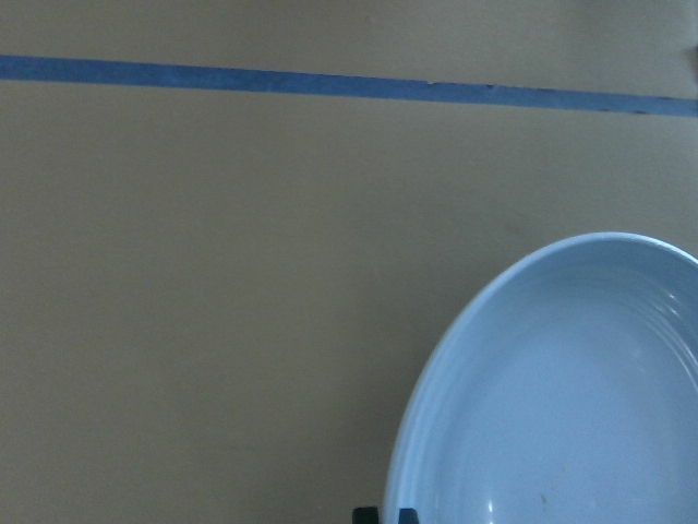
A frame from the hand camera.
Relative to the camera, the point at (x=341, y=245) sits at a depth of 231 millimetres.
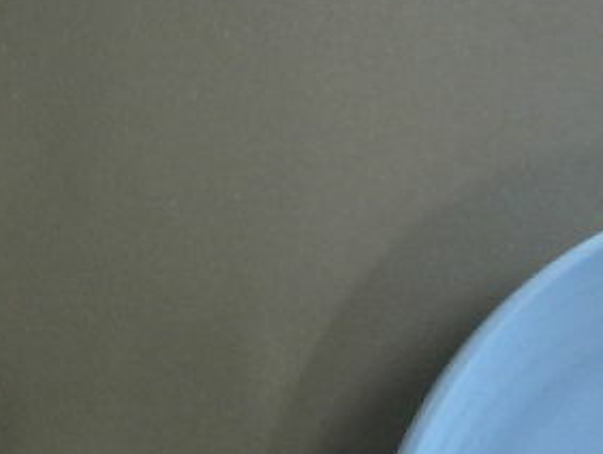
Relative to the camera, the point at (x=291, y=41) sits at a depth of 218 millimetres.
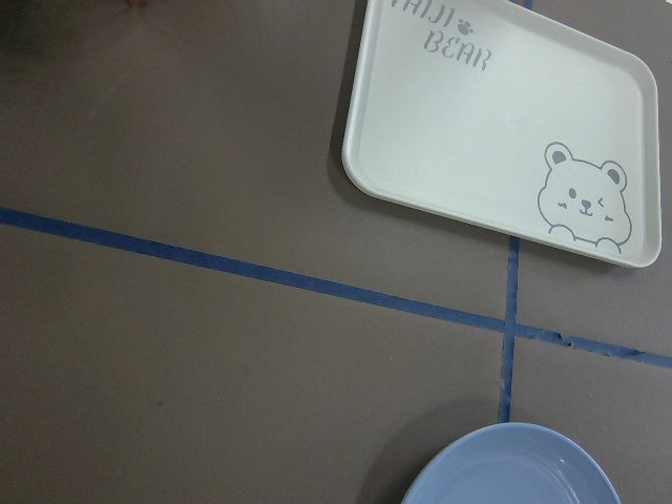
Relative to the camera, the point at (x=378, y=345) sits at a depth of 352 millimetres.
